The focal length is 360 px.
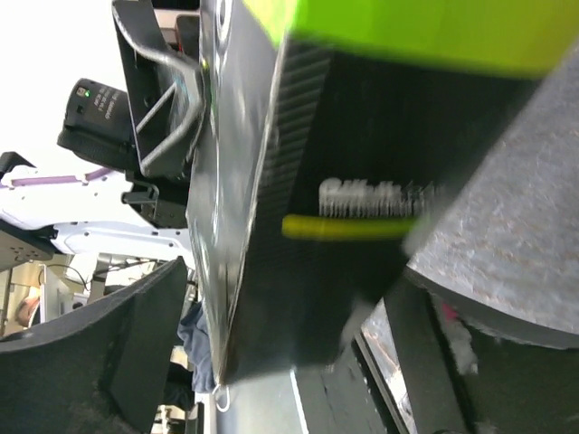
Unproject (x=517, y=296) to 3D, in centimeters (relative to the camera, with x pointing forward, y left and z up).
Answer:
(23.2, -15.3, -5.2)

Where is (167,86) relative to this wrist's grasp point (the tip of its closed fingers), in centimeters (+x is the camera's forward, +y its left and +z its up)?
(2.9, 5.9, 8.7)

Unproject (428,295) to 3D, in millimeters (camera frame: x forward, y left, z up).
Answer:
(100, -40, -22)

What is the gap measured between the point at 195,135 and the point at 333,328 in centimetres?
9.9

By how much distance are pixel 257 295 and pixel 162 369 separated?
5.4 cm

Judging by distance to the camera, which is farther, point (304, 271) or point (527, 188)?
point (527, 188)

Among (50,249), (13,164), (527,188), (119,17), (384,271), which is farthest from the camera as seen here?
(50,249)

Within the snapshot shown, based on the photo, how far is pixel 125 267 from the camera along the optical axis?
81.3 centimetres

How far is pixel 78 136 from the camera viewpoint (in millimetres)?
263

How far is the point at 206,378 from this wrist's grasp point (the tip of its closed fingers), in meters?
0.74

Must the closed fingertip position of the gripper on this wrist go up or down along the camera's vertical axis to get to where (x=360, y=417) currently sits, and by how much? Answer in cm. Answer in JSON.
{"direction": "down", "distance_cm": 16.9}

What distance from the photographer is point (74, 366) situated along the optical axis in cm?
7.0

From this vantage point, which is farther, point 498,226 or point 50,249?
point 50,249

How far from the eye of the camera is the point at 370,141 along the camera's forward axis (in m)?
0.06

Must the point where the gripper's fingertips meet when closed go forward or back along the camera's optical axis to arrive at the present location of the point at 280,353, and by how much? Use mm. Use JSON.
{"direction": "back", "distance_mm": 32}

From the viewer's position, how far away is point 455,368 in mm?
84

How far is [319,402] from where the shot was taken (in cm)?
39.8

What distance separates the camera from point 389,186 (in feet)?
0.23

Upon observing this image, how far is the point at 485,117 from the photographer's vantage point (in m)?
0.07

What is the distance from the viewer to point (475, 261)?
0.27 metres

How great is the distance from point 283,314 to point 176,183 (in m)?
0.26

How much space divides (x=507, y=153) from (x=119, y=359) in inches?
11.46

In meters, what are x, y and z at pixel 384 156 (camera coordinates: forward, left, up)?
(0.066, -0.018, 0.011)

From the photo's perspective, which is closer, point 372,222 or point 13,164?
point 372,222

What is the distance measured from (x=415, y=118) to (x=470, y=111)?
0.01 m

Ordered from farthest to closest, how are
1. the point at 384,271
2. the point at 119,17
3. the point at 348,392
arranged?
the point at 348,392 → the point at 119,17 → the point at 384,271

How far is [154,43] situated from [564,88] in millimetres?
268
